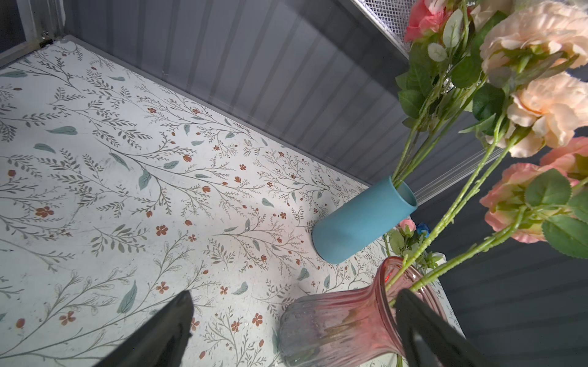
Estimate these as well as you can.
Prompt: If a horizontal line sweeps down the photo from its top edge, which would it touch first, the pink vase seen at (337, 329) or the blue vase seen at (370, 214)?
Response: The blue vase

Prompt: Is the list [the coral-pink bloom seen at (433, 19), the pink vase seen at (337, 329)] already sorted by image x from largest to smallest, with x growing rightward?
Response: Yes

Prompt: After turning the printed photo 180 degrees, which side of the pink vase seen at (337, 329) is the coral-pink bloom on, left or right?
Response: Left

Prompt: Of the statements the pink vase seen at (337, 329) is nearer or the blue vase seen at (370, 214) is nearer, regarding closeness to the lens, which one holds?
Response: The pink vase is nearer

